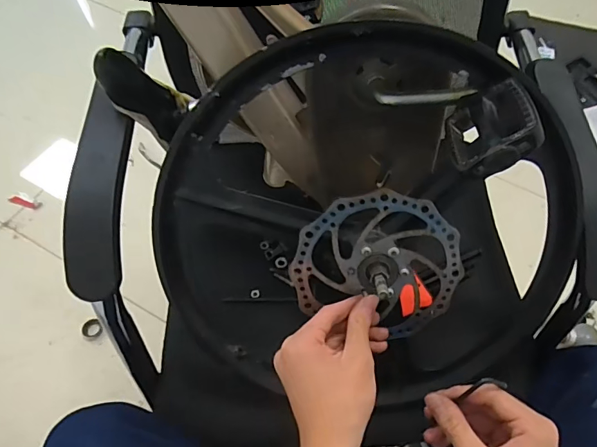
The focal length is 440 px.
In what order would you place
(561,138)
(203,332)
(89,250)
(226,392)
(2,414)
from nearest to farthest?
1. (561,138)
2. (89,250)
3. (203,332)
4. (226,392)
5. (2,414)

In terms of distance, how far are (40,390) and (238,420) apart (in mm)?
663

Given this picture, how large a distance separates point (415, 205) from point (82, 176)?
0.990 ft

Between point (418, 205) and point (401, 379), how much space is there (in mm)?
239

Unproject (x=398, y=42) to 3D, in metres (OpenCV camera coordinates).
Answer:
(0.084, -0.151, 0.360)

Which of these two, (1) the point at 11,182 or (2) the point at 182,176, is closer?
(2) the point at 182,176

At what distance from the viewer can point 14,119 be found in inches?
54.81

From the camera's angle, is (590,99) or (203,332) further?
(590,99)

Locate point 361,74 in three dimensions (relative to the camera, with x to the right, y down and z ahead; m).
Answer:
(0.061, -0.141, 0.413)

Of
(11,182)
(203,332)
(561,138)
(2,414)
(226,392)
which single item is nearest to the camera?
(561,138)

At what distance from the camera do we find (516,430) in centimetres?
31.8

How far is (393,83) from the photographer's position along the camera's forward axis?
0.42m

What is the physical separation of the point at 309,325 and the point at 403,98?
0.22 meters

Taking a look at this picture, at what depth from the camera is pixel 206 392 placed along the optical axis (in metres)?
0.52

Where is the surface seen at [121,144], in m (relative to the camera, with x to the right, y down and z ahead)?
(-0.169, -0.076, 0.448)

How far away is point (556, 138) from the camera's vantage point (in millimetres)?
376

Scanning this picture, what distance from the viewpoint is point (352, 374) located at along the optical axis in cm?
33.8

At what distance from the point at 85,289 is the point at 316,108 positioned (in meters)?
0.27

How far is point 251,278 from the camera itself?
1.950ft

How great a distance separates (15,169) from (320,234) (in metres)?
1.20

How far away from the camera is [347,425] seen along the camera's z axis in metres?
0.32

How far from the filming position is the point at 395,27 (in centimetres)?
35.0

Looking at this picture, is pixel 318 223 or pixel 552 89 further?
pixel 552 89
